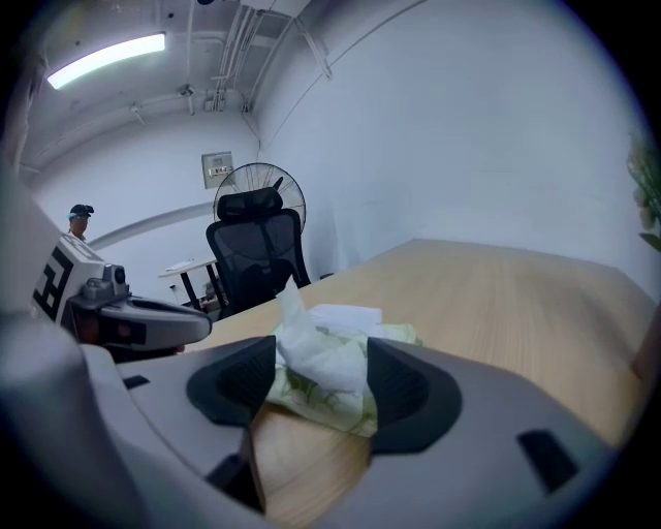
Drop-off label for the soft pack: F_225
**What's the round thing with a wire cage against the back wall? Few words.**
A large fan

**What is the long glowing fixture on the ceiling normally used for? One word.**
Lighting

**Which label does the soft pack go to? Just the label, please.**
F_225

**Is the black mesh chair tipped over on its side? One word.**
No

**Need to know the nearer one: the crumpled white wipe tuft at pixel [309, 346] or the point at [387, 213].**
The crumpled white wipe tuft at pixel [309, 346].

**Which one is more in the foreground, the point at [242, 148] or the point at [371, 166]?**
The point at [371, 166].

